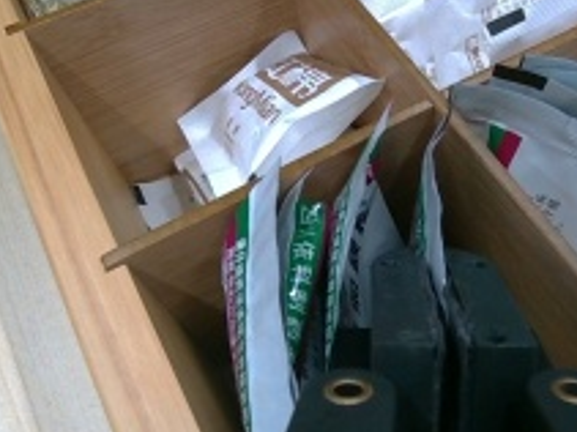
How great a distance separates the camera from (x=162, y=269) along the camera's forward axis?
0.390ft

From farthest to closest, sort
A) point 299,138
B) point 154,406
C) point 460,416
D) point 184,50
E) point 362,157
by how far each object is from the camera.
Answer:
point 184,50
point 299,138
point 362,157
point 154,406
point 460,416

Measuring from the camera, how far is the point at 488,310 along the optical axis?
0.078 meters

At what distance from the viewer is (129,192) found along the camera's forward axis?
7.48 inches

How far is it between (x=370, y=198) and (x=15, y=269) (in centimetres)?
14.0

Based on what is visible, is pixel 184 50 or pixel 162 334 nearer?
pixel 162 334

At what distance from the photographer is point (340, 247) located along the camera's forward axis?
96mm

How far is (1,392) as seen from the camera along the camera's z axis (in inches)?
7.20

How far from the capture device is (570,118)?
0.109 meters

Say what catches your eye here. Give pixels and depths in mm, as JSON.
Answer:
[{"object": "brown label", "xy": [269, 105], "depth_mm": 151}]

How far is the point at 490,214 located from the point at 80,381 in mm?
130

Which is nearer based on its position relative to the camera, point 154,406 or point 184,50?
point 154,406

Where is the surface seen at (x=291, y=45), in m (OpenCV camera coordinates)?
(0.002, -0.050, 0.181)

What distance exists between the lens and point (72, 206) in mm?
120

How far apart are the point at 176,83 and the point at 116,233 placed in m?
0.072

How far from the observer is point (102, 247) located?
4.47 inches

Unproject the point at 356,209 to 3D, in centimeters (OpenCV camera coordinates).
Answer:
(1.3, -0.1, 11.0)

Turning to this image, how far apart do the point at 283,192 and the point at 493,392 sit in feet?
0.184
